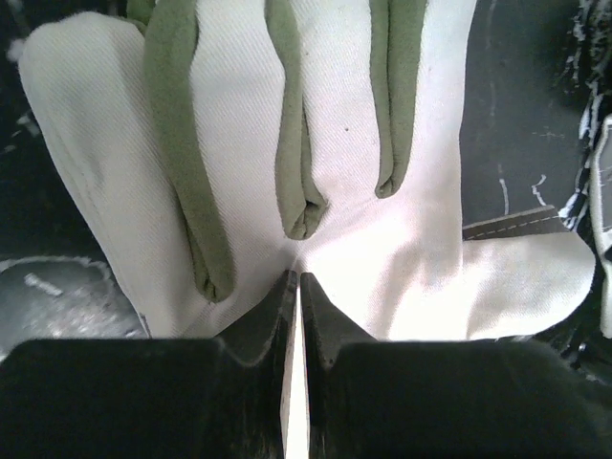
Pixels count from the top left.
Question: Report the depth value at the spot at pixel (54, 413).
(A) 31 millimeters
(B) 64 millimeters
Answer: (A)

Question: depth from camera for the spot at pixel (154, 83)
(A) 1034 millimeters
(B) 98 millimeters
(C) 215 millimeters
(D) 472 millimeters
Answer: (B)

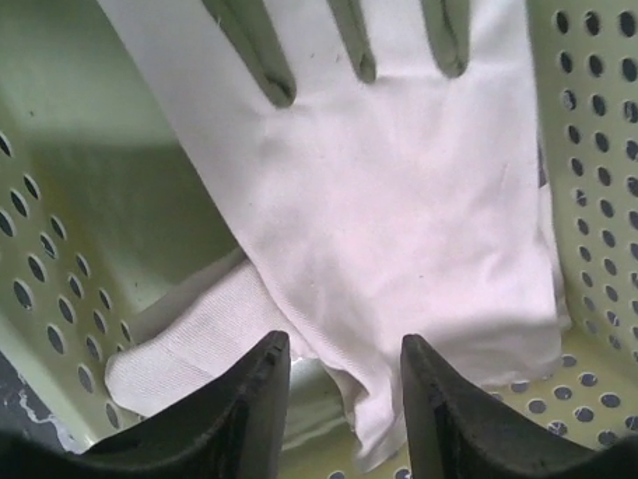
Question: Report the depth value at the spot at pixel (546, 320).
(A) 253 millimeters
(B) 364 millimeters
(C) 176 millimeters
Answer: (A)

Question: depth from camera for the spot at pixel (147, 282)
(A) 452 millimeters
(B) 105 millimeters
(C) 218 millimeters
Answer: (C)

